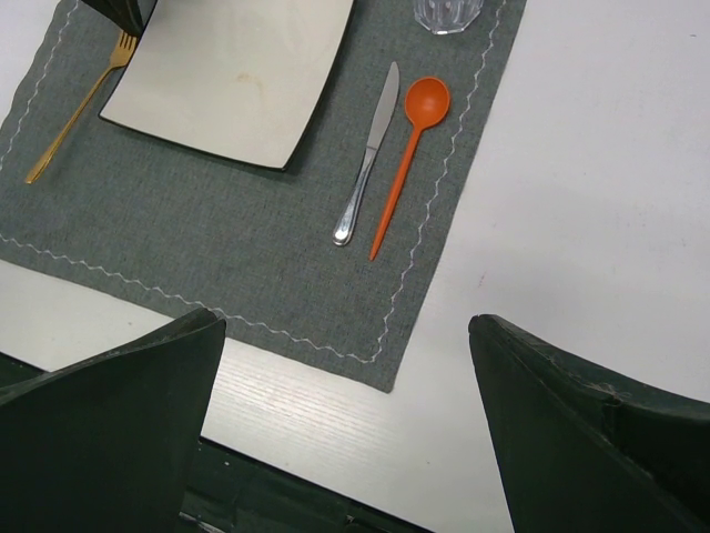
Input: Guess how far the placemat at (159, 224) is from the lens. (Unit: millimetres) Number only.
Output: 429
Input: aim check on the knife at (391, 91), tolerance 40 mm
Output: No.
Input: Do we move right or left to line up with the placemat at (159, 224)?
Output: left
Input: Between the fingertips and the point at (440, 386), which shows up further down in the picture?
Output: The point at (440, 386).
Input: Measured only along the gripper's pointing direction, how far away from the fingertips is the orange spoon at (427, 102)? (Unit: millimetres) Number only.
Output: 289
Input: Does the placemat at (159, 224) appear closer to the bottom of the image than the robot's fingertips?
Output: No.
